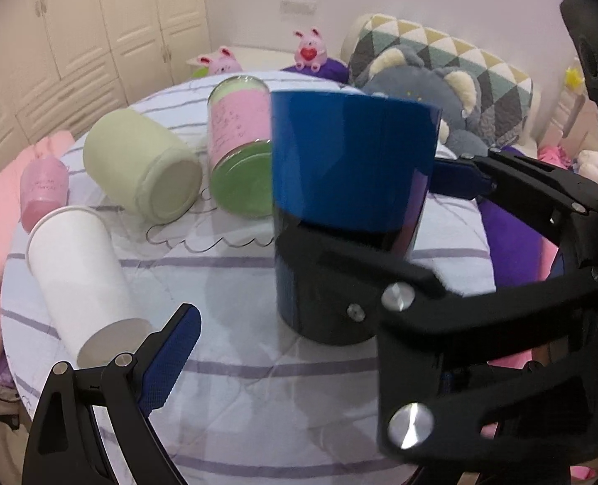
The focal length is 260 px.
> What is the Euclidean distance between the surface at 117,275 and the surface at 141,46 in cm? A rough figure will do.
198
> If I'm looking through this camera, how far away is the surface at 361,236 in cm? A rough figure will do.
9
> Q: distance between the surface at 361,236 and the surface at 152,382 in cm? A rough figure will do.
9
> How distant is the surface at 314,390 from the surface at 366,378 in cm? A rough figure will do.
3
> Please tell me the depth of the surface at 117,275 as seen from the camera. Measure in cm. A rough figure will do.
12
